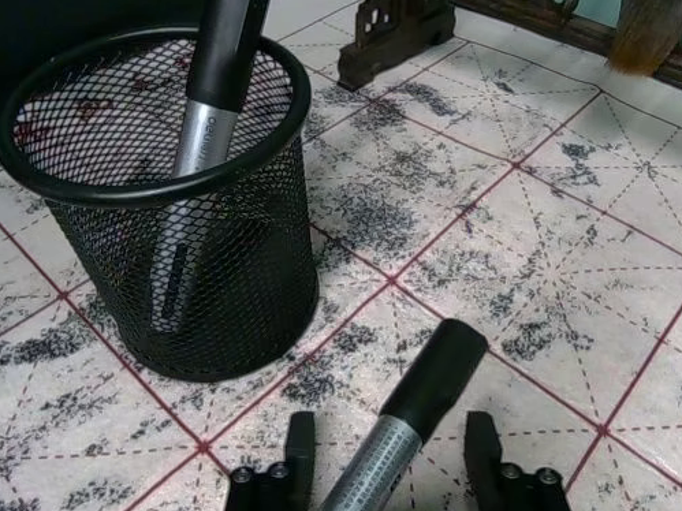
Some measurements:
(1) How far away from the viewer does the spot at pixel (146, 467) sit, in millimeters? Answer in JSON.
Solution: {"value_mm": 184}
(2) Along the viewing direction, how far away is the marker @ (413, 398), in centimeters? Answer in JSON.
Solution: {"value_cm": 18.1}
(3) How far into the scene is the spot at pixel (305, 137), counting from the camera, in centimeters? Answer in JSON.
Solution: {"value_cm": 30.7}
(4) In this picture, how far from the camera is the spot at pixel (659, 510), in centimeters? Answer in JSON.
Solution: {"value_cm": 16.8}
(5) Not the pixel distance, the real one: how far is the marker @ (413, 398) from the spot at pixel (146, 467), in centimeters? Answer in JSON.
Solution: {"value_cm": 9.3}
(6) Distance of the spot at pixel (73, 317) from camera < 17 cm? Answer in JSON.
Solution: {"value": false}
